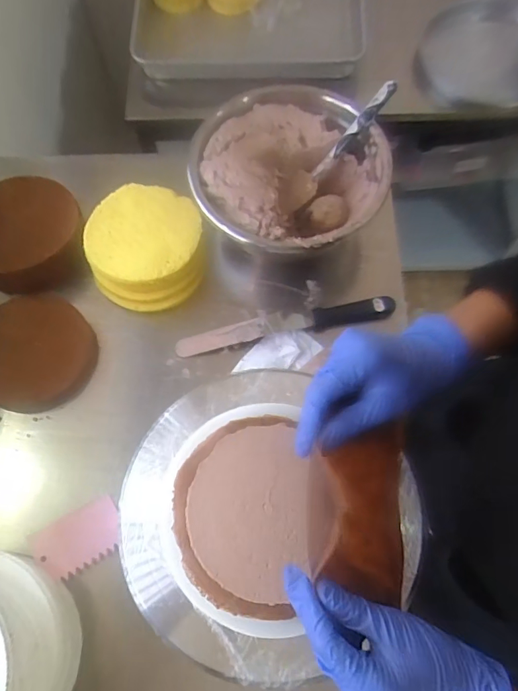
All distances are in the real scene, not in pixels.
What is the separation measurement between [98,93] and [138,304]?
3.079ft

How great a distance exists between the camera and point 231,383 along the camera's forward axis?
0.488 m

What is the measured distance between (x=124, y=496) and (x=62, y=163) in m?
0.616

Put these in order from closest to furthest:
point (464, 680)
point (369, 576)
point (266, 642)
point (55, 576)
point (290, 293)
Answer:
point (464, 680)
point (369, 576)
point (266, 642)
point (55, 576)
point (290, 293)

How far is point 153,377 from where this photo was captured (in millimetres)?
636

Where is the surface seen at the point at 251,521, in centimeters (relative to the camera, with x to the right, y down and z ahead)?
(-0.7, 16.1, 40.2)

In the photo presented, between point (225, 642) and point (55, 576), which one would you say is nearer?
point (225, 642)

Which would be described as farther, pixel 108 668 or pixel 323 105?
pixel 323 105

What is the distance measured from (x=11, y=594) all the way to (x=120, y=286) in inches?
15.83

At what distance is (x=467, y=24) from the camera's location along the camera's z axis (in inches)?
37.68

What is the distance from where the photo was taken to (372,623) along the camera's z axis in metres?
0.267

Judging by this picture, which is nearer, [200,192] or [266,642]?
[266,642]

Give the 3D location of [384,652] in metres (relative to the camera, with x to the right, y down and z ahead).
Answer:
(0.075, 0.185, 0.257)

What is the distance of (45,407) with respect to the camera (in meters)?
0.613

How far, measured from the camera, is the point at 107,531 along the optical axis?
21.53 inches

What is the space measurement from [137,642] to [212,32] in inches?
44.34

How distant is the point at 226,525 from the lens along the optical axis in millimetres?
400

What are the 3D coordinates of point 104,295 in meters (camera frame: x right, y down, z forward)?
(-0.228, -0.070, 0.673)

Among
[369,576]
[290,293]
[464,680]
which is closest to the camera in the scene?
[464,680]

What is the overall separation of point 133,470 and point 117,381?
0.210 m

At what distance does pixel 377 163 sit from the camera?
672 millimetres

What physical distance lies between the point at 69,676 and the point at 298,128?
0.764 meters

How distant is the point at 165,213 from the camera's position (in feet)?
2.217
